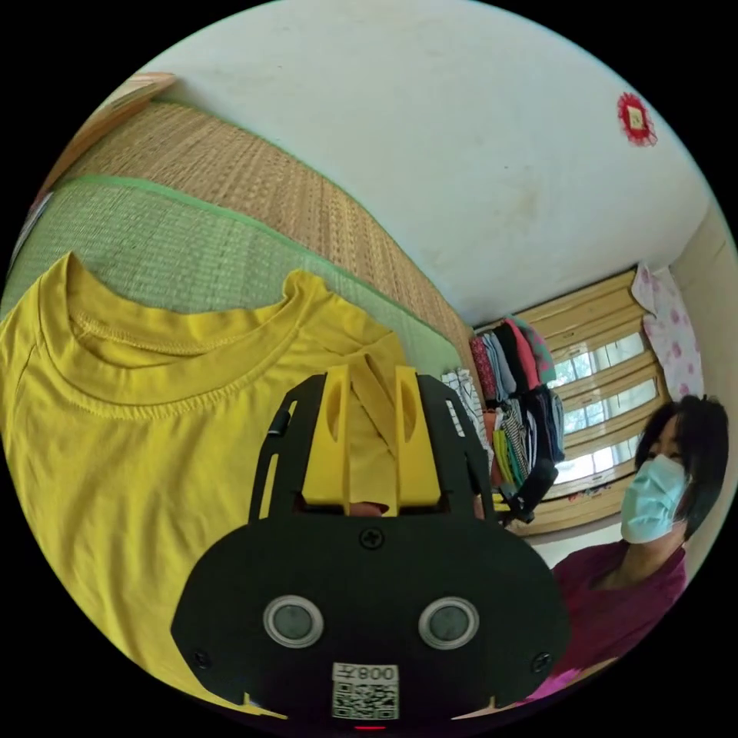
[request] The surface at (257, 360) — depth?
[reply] 10.9 in
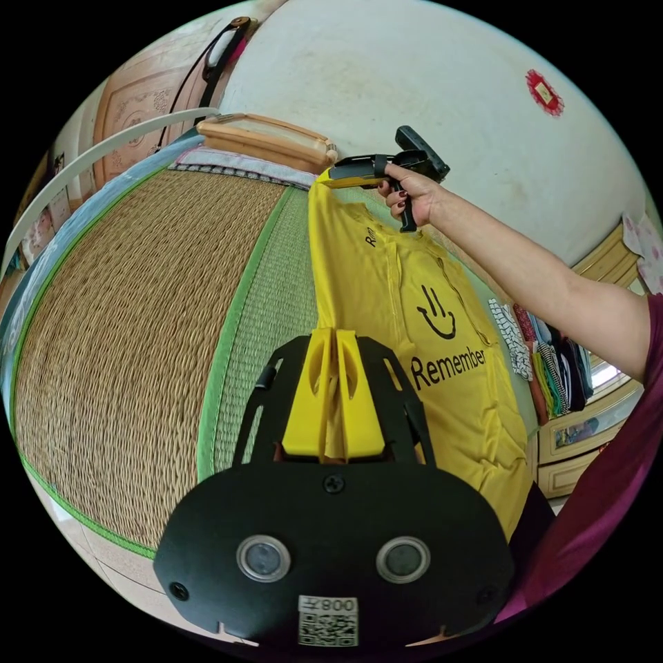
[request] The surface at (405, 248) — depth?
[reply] 30.1 in
